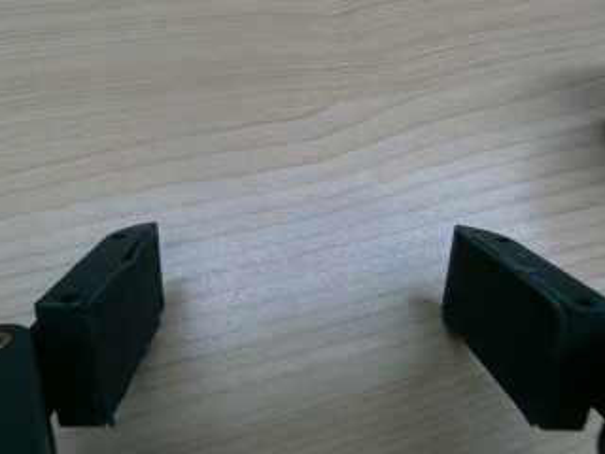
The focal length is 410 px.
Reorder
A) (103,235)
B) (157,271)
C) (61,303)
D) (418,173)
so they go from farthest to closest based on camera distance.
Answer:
(418,173) > (103,235) > (157,271) > (61,303)

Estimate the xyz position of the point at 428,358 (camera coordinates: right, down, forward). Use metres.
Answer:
(0.030, 0.032, 0.103)

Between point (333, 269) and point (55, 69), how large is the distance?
122 millimetres

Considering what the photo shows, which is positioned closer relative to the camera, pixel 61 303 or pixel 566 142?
pixel 61 303

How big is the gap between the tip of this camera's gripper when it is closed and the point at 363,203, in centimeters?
2.5

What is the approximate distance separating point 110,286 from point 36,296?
50 mm

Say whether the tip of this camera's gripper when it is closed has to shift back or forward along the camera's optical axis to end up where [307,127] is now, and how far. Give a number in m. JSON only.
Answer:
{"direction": "forward", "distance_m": 0.023}

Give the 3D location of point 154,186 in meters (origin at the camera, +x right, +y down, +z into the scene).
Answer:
(-0.045, -0.012, 0.119)

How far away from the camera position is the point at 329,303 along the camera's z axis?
10.7 centimetres

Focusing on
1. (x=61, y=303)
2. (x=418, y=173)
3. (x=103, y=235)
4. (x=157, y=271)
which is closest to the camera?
(x=61, y=303)

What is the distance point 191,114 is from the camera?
0.440ft

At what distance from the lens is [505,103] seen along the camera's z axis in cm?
14.9

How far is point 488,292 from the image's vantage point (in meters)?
0.08

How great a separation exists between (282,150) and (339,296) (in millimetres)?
50

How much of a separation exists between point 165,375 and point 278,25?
0.439 ft

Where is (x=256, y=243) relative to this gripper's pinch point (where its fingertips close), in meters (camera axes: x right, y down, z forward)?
(-0.013, -0.002, 0.001)

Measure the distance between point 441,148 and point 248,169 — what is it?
0.205 ft

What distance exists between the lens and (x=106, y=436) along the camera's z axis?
8.6 centimetres

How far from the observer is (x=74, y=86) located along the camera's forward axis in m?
0.14

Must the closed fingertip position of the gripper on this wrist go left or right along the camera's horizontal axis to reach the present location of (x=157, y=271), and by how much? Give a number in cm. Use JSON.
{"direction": "left", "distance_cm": 3.1}

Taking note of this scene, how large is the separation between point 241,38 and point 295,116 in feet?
0.14

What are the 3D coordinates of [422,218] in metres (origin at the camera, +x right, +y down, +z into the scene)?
(0.034, -0.002, 0.123)

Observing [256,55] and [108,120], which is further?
[256,55]

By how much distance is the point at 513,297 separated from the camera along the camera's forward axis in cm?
7.0

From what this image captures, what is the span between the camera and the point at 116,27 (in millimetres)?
152

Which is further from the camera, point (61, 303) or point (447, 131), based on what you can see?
point (447, 131)

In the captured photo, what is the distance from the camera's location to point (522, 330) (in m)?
0.07
